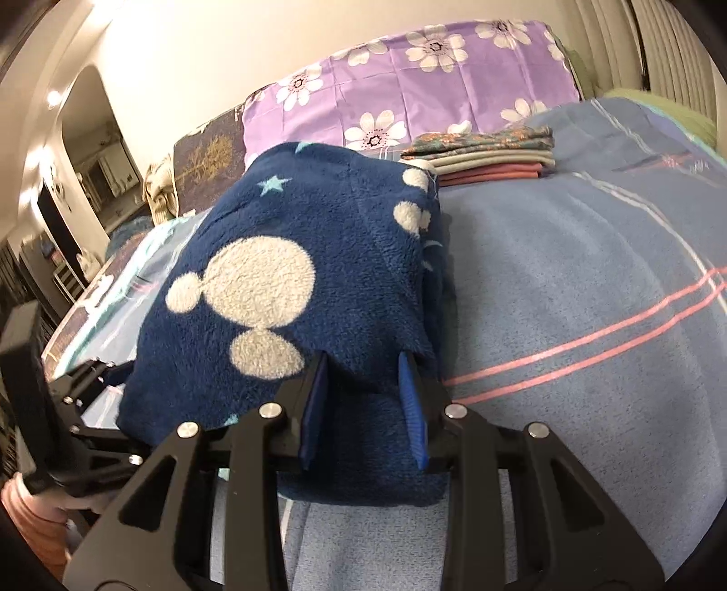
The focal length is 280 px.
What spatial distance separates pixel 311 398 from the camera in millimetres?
85

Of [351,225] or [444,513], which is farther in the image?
[351,225]

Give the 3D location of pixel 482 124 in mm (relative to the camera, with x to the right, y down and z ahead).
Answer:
(411, -577, 795)

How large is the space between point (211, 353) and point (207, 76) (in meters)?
1.63

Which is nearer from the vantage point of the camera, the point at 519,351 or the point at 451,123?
the point at 519,351

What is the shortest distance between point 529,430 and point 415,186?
174 mm

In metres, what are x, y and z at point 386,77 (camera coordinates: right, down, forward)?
(0.081, -0.803, 0.838)

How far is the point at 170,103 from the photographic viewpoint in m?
1.06

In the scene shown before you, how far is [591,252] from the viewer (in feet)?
0.50

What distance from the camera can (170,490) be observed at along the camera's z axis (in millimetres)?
41

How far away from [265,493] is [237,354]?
0.08 m

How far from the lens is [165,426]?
0.10m

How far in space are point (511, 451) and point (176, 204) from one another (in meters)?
1.63

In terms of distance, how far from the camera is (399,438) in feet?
0.31

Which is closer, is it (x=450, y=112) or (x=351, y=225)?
(x=351, y=225)

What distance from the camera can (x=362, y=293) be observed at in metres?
0.13

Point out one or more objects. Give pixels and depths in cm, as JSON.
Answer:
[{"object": "purple flowered pillow", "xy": [408, 82], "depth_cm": 82.4}, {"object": "fleece", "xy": [291, 291], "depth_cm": 13.0}]

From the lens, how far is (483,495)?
45mm
